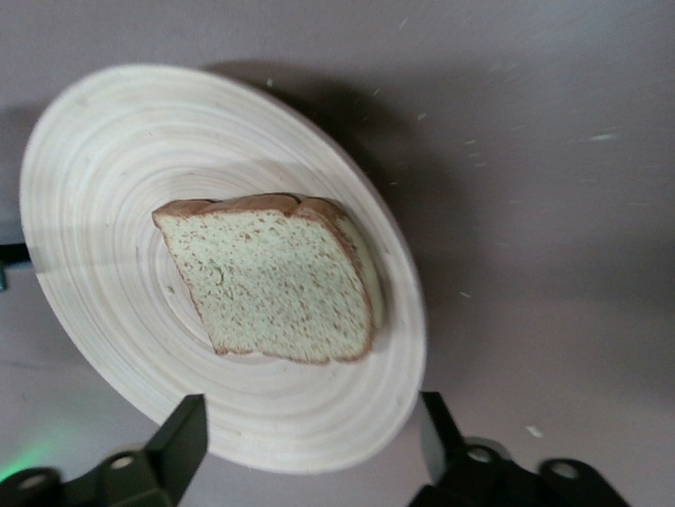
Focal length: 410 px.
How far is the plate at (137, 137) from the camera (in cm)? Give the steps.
Real size ~ 28.5 cm
Edge pixels: (51, 104), (400, 429)
Apparent size = sqrt((400 - 51)**2 + (429 - 104)**2) = 477 px
Distance from the camera = focal length * real size / apparent size = 410 * 28.5 / 477 = 24.5 cm
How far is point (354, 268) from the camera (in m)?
0.21
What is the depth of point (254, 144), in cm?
21.8
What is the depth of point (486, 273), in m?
0.23
